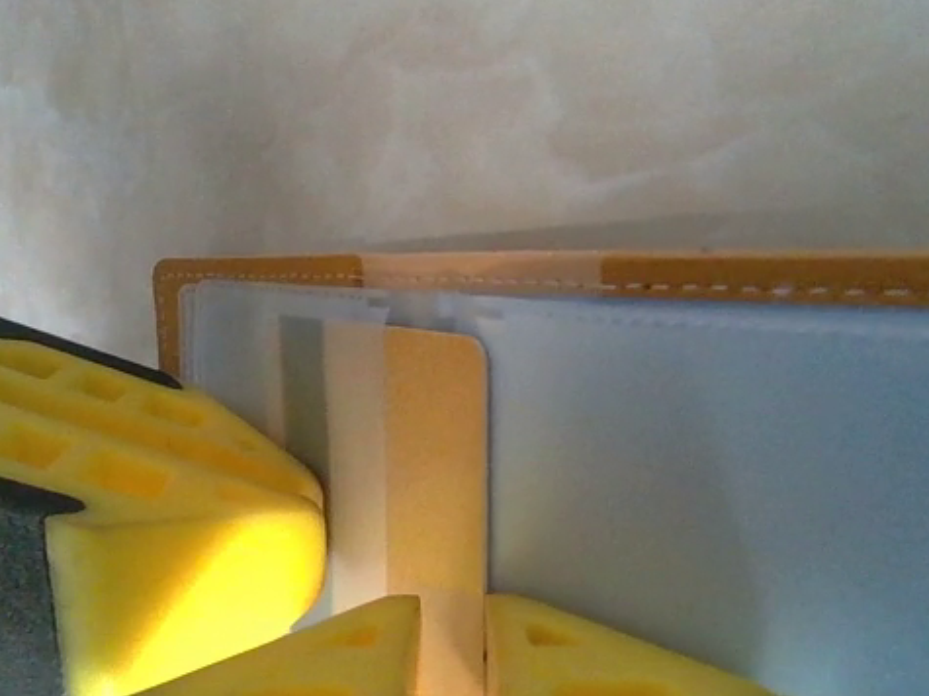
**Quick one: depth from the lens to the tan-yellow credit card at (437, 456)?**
Around 97 millimeters

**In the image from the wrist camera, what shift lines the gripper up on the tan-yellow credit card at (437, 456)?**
2 millimeters to the left and 18 millimeters up

